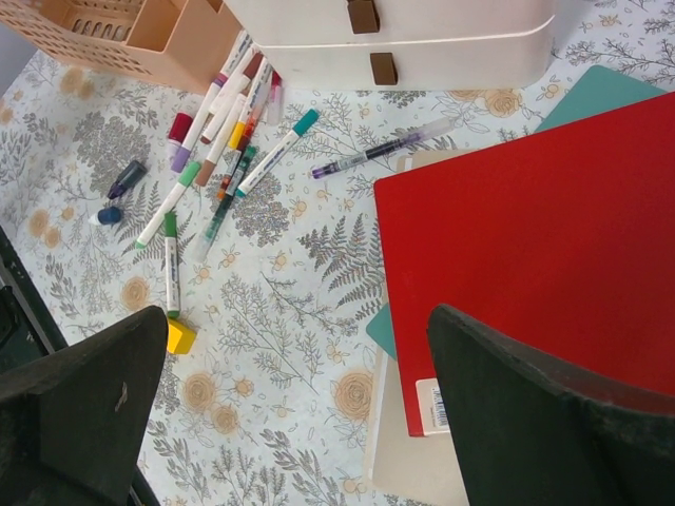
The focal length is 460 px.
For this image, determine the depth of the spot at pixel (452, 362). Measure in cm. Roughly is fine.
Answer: Roughly 13 cm from the viewpoint.
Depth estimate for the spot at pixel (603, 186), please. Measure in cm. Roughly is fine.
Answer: I'd estimate 37 cm.
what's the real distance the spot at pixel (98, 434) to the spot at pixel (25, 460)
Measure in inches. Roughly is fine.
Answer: I get 1 in.
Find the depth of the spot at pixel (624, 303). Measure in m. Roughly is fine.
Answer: Roughly 0.33 m from the viewpoint.
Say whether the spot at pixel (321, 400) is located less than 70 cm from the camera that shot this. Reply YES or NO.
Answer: YES
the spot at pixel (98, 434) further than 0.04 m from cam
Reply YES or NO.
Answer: YES
